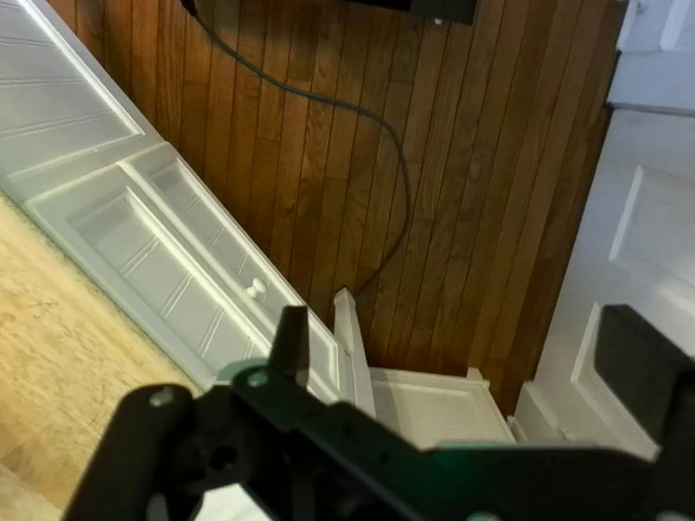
Q1. Compute the depth of pixel (526, 407) in camera coordinates. A rough figure will do.
A1. I'd estimate 1.4 m.

Q2. Any idea how far pixel (468, 423) is from pixel (591, 78)? A rough figure will do.
A2. About 0.8 m apart.

Q3. Say which is more distant from the camera: pixel (286, 228) or pixel (100, 328).
A3. The more distant is pixel (286, 228).

Q4. Looking at this photo, what's the depth of pixel (591, 78)? A rough figure will do.
A4. That's 1.2 m.

Q5. Need depth of pixel (468, 423) from the camera. A rough figure will do.
A5. Roughly 1.2 m.

Q6. What's the distance to pixel (341, 23) from the camera position? A rough figure will do.
A6. 1.2 m or so.

Q7. Work out how far pixel (548, 434) is from the camera's viewpoint. A rough figure will do.
A7. It's about 1.3 m away.

